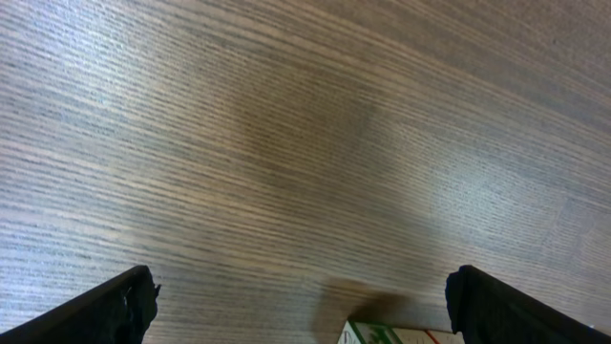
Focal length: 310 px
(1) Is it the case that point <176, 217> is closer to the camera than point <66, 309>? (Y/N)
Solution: N
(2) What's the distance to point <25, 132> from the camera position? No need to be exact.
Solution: 11 centimeters
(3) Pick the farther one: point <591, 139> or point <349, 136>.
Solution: point <591, 139>
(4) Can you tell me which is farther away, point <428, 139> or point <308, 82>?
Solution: point <428, 139>
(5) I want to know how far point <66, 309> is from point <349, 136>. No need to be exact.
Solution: 12 centimeters
